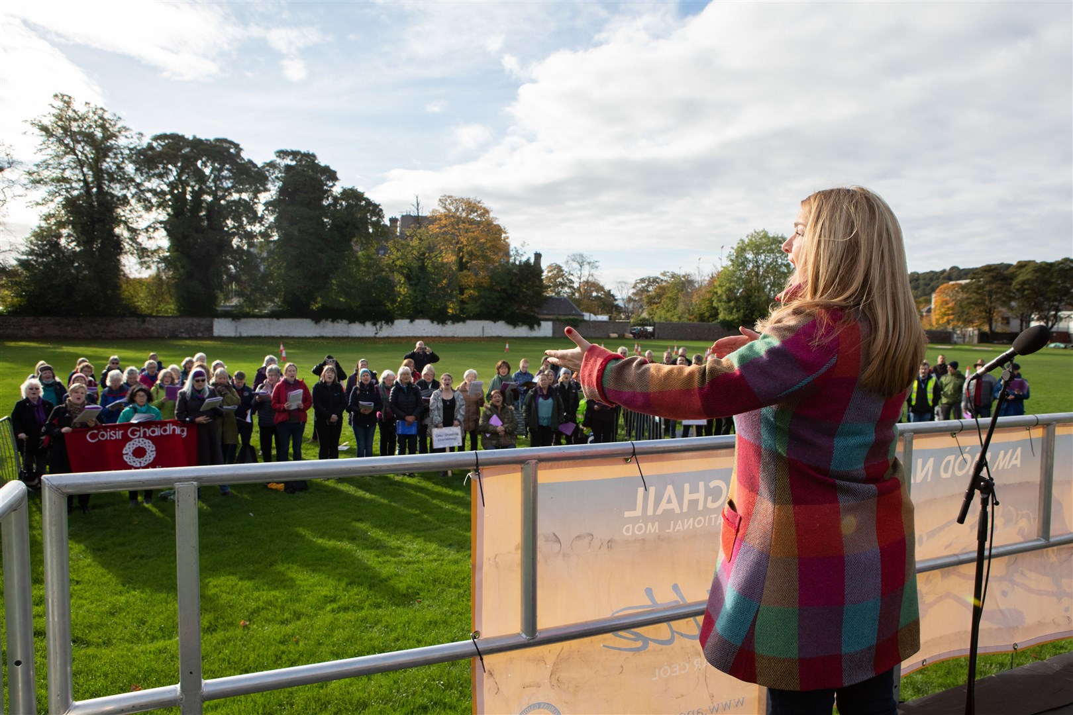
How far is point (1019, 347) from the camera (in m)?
2.426
